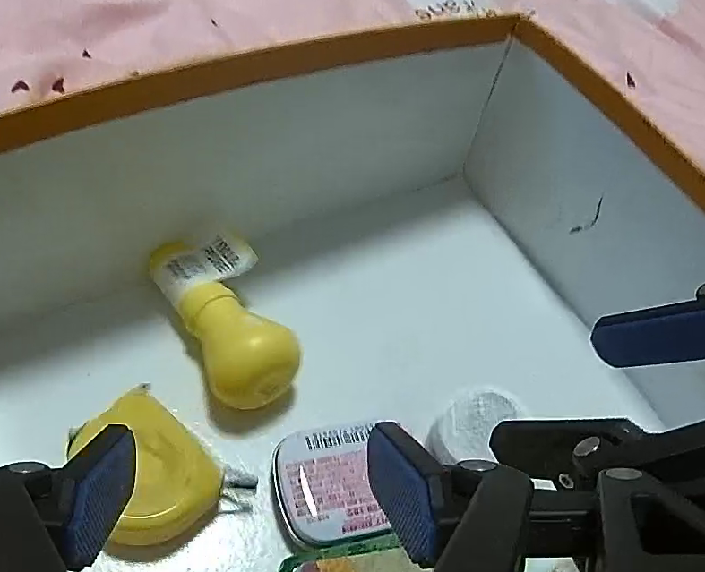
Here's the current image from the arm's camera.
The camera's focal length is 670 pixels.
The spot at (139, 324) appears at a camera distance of 27.5 cm.
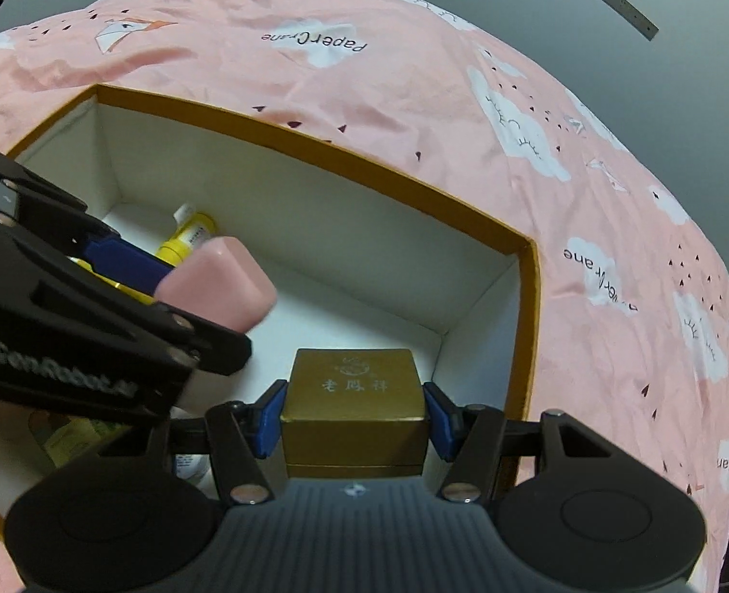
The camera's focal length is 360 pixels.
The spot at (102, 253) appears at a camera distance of 12.4 cm.
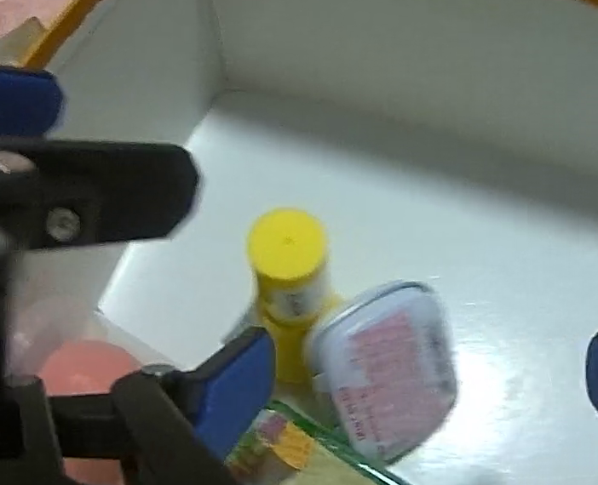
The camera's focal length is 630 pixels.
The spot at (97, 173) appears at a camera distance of 10.2 cm.
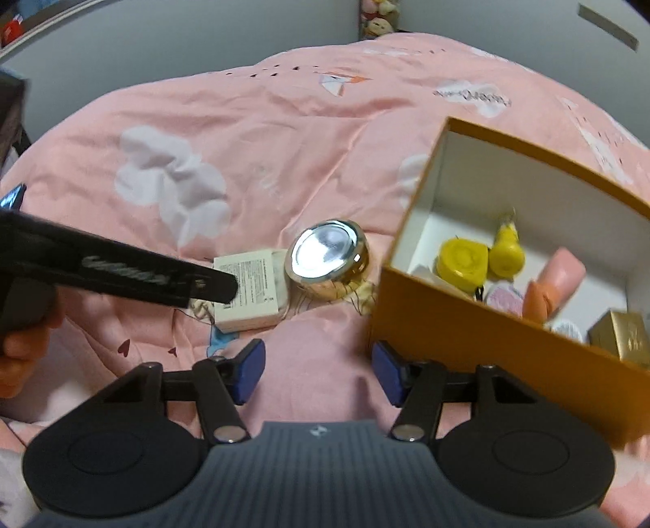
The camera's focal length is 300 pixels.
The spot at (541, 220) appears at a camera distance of 27.5 cm.
